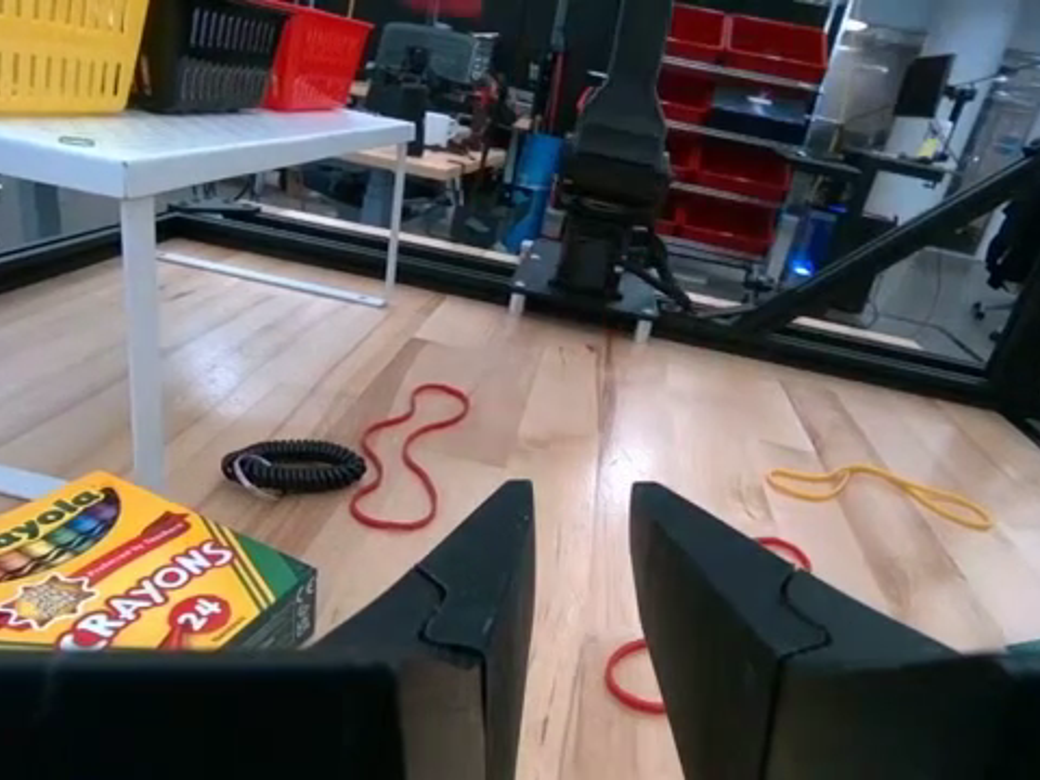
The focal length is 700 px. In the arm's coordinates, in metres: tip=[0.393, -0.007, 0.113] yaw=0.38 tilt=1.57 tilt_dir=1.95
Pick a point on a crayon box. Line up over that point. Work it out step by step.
Crayon box: pixel (81, 568)
Going straight down, the gripper lands: below the picture
Gap right in the picture ~ -0.128 m
Gap up in the picture ~ 0.078 m
Picture right, in the arm's axes = (cos(yaw), sin(yaw)) = (cos(0.38), sin(0.38)) = (0.929, 0.371)
Picture up, in the arm's axes = (-sin(yaw), cos(yaw)) = (-0.371, 0.929)
Move = gap right * picture right + gap up * picture up = -0.128 * (0.929, 0.371) + 0.078 * (-0.371, 0.929) = (-0.148, 0.025) m
Target = tip + move = (0.393, -0.007) + (-0.148, 0.025) = (0.245, 0.018) m
Length of the move = sqrt((-0.148)**2 + 0.025**2) = 0.150 m
Lined up to begin with (within 0.02 m)? 0.150 >= 0.02, so no
